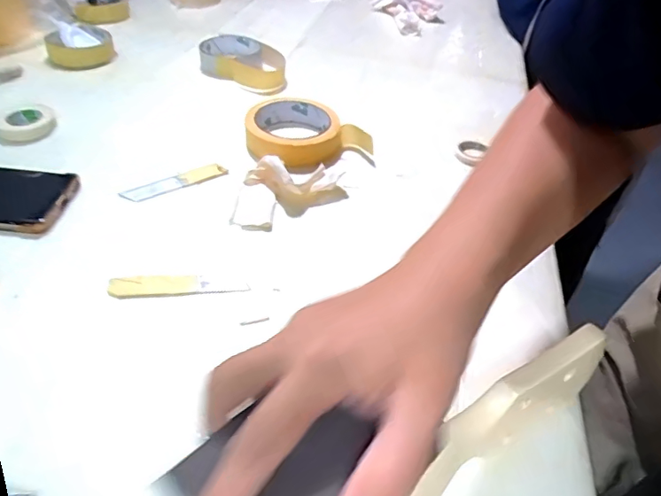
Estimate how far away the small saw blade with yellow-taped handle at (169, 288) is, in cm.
39.4
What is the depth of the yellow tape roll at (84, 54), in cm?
66.9
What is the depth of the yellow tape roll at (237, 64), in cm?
66.5
